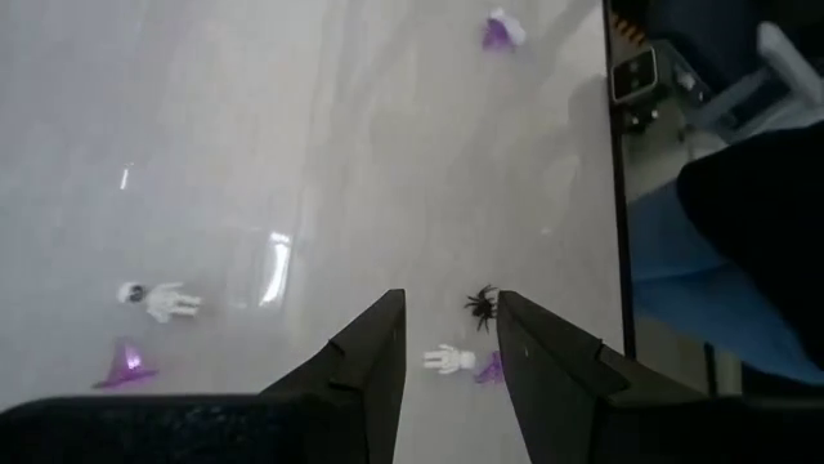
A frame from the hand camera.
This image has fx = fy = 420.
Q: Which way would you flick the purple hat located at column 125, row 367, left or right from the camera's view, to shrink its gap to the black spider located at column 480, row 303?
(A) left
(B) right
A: B
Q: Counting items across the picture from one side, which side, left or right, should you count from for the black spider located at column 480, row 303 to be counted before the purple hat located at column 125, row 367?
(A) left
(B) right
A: B
